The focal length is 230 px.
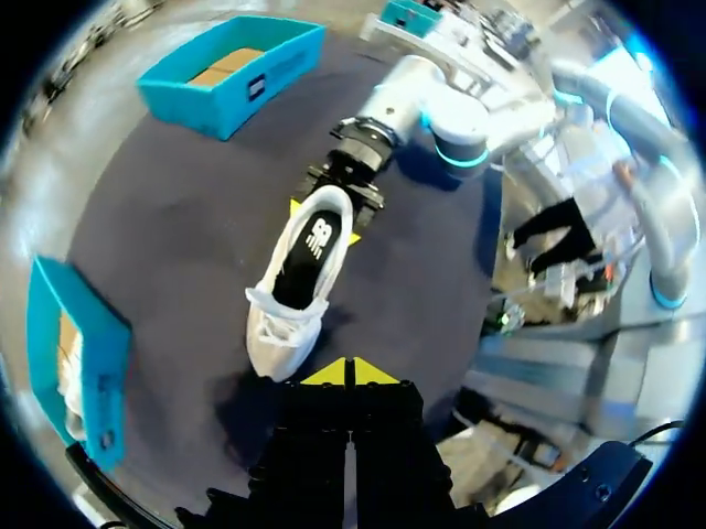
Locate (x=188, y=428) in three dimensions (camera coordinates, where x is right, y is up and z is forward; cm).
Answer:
(-29.8, -29.0, 27.3)

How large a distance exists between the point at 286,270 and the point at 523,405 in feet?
2.493

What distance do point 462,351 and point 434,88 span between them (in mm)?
494

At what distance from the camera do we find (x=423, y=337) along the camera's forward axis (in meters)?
0.403

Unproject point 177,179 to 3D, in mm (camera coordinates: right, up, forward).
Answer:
(-340, 178, 337)

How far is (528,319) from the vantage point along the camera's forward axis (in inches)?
57.10

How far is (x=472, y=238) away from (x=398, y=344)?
286 mm

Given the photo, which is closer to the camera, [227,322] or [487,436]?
[227,322]

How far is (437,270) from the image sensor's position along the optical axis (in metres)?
0.432

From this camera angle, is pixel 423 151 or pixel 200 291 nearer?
pixel 200 291

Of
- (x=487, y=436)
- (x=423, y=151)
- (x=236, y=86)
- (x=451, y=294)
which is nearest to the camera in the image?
(x=236, y=86)

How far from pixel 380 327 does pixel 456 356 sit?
18.2 cm

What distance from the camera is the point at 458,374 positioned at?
0.411m

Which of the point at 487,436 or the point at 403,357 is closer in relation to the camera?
the point at 403,357

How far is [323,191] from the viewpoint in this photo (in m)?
0.288

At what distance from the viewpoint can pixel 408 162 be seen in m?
0.460

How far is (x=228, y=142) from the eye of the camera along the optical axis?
372 millimetres

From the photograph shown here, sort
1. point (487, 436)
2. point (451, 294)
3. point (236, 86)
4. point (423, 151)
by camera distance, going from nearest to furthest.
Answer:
point (236, 86) → point (451, 294) → point (423, 151) → point (487, 436)

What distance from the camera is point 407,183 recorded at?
0.448 metres

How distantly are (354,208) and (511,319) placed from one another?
3.408 feet

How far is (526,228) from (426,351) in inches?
58.94

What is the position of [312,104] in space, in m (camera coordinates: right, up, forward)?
(-0.088, 0.380, 0.431)

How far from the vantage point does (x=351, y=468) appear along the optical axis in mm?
329
